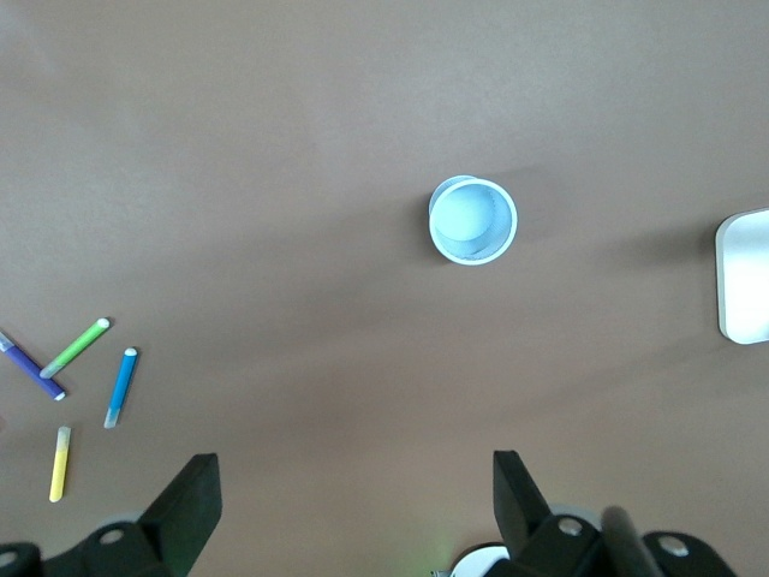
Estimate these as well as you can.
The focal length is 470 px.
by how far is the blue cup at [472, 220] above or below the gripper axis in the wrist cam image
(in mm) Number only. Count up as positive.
97

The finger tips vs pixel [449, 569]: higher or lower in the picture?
higher

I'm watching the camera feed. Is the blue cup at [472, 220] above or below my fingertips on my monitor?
above

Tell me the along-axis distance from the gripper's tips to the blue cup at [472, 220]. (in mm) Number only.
418

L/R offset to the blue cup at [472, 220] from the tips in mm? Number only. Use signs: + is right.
119

